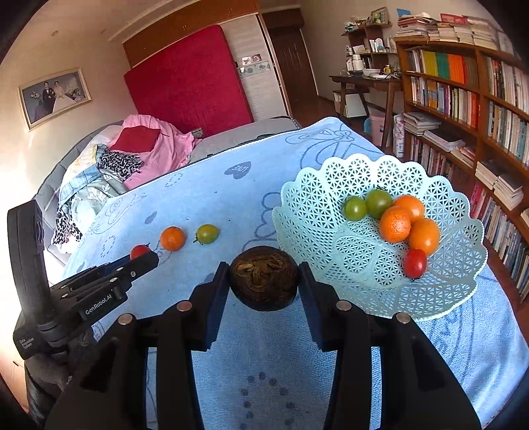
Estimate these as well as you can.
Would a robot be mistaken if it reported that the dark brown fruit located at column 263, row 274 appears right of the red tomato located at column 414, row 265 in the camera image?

Yes

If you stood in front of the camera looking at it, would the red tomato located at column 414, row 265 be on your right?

No

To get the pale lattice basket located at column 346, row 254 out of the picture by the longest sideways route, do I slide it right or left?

Left

